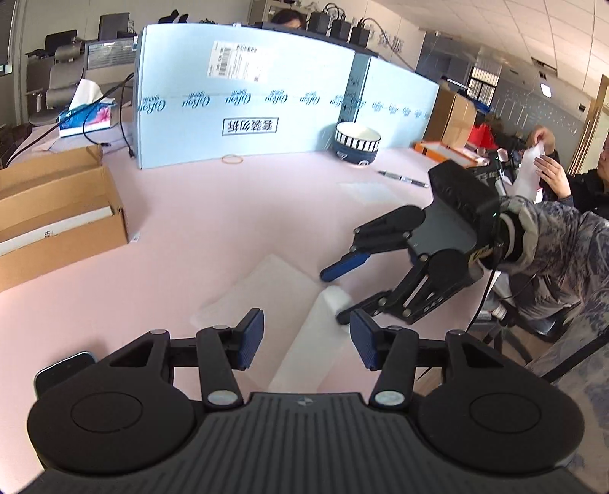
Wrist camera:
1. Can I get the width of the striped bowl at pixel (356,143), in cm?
The striped bowl at pixel (356,143): about 10.6 cm.
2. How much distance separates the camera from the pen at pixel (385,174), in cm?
About 66.4 cm.
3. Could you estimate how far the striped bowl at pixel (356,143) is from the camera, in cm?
That's 62.1 cm.
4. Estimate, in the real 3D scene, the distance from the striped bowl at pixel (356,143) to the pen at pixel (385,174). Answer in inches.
Approximately 4.3 in.
